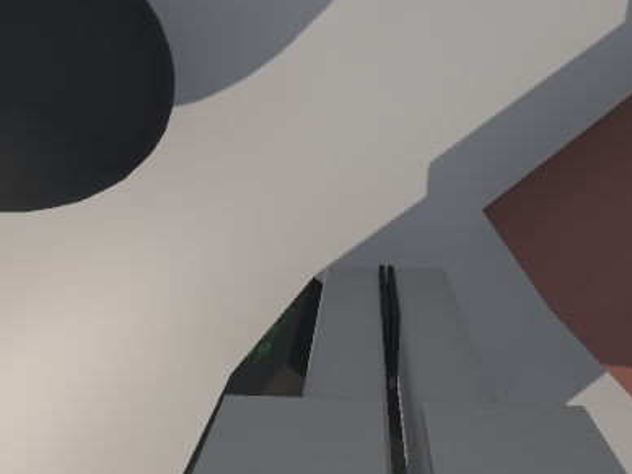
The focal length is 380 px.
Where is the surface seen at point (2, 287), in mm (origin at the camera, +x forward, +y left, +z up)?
(152, 109, -15)

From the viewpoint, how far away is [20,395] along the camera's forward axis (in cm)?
17.5

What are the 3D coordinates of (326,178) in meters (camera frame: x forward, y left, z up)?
(0.113, -0.005, 0.019)

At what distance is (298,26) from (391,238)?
67 mm

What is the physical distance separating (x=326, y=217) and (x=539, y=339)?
3.21 inches

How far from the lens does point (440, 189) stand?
0.357ft

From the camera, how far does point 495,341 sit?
0.128m

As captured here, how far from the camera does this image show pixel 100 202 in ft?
0.426

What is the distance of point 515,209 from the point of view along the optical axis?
0.096 meters

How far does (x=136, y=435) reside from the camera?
17.5 centimetres

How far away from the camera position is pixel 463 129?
0.327 ft

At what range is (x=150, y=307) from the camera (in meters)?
0.145

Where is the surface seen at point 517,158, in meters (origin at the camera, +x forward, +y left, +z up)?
(0.101, -0.058, 0.023)

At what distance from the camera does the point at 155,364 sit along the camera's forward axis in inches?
6.16
